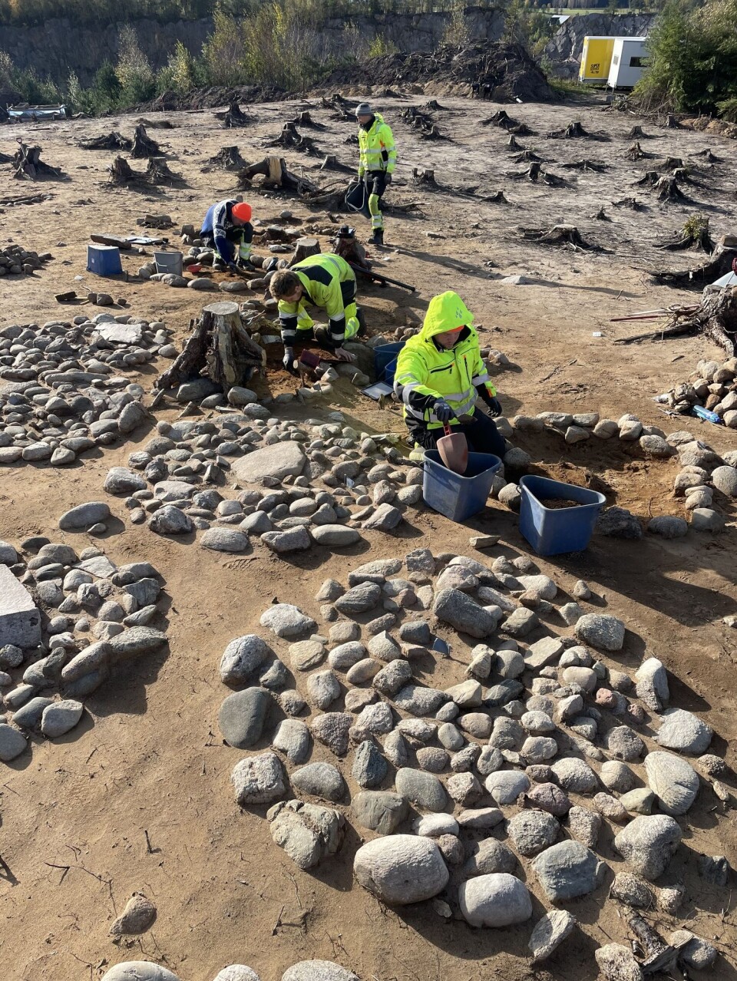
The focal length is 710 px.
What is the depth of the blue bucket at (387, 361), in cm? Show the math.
Edges: (403, 341), (389, 386)
Real size ~ 40.6 cm
Size in the image = sqrt((403 - 389)**2 + (386 - 341)**2) = 47 px
Distance from the camera = focal length * real size / size in the image = 710 * 40.6 / 47 = 613.3 cm
